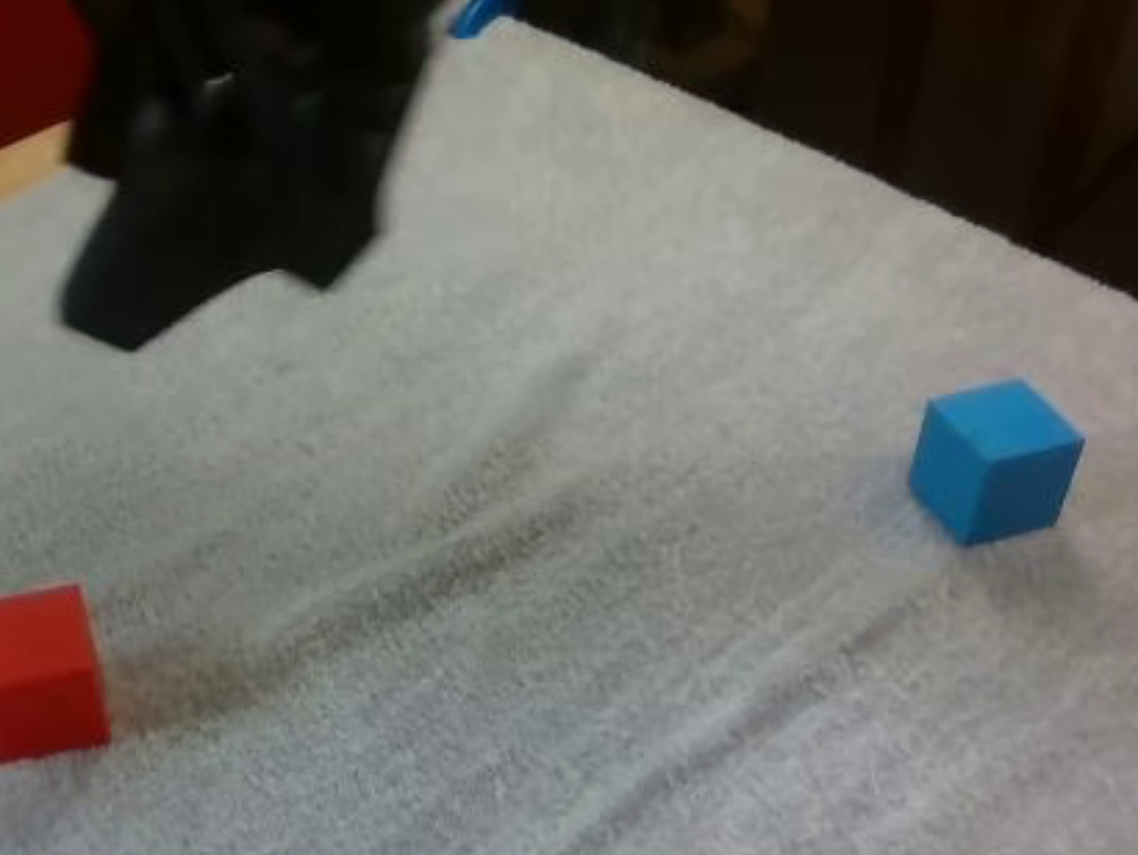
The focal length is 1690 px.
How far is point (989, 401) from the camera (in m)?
0.606
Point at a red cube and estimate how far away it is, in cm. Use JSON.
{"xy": [34, 673], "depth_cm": 51.0}
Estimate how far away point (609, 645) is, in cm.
57.9
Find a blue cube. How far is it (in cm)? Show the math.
Pixel: (992, 459)
Endpoints: (908, 483), (1083, 441)
Size in the image = sqrt((1083 - 908)^2 + (483 - 441)^2) = 180 px
Physical size ≈ 6.1 cm
Distance = focal length * physical size / size in the image = 1690 * 6.1 / 180 = 57.3 cm
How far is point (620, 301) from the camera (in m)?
0.721
